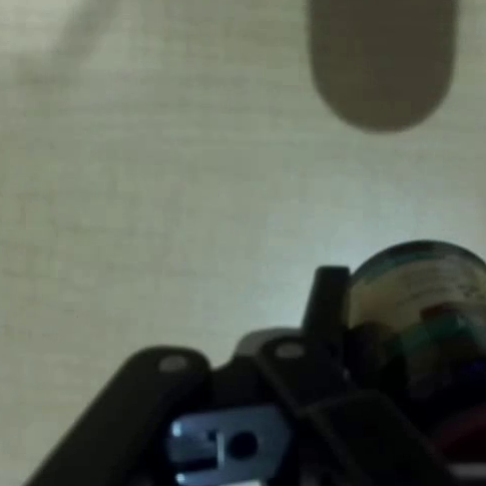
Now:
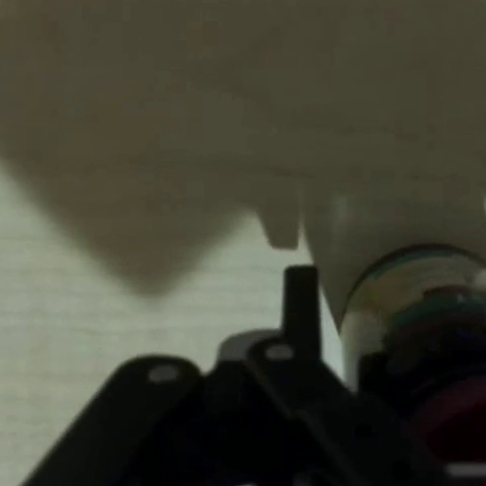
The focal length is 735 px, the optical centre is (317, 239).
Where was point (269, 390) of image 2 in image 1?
on the gripper
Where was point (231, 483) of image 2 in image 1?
on the gripper
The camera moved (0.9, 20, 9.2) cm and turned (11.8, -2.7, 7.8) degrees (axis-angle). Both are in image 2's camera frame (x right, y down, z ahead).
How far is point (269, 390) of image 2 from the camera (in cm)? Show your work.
Same point in image 1: it moves with the camera, so can't triangulate
Depth ≈ 11.4 cm
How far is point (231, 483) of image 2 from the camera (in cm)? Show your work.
Same point in image 1: it moves with the camera, so can't triangulate
Depth ≈ 12.1 cm
